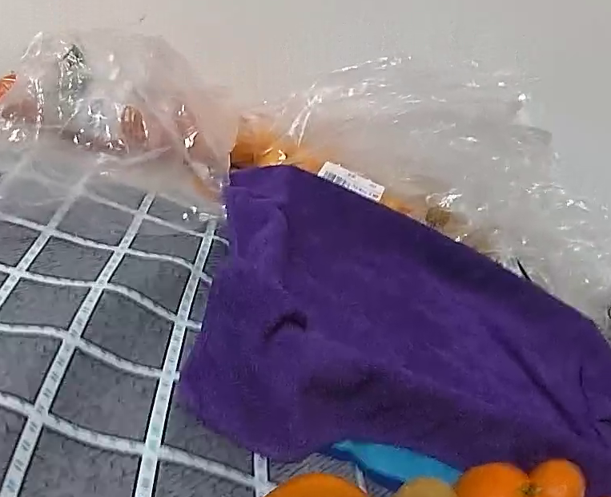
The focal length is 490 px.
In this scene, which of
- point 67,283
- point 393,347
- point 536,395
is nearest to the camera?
point 67,283

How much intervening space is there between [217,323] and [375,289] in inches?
6.44

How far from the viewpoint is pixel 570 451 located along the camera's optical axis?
214 millimetres

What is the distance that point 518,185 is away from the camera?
0.497 meters

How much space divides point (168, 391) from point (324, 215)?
20.7cm

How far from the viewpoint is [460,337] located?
32.7 centimetres

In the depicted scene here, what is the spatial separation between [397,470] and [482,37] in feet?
1.486

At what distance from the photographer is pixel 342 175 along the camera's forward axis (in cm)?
43.3

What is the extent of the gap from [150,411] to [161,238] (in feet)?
0.405

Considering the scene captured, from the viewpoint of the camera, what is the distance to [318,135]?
0.444 m

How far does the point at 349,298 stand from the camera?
299 millimetres

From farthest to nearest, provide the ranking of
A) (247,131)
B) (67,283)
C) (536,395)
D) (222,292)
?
(247,131) → (536,395) → (67,283) → (222,292)

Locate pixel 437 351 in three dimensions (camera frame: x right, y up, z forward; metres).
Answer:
(0.083, -0.062, 0.296)

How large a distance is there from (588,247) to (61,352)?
1.772 feet

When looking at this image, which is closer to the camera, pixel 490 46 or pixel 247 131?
pixel 247 131

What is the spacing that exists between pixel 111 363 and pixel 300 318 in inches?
3.06

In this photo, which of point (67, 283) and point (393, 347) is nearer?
point (67, 283)

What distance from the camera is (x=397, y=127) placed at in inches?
18.53

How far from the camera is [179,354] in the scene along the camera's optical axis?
0.201m

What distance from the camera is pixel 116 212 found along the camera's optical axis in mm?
274

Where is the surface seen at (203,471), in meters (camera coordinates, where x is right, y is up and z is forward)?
(-0.036, -0.075, 0.154)

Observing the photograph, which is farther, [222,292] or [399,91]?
[399,91]

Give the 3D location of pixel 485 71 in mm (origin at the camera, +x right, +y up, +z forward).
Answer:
(188, 203, 488)
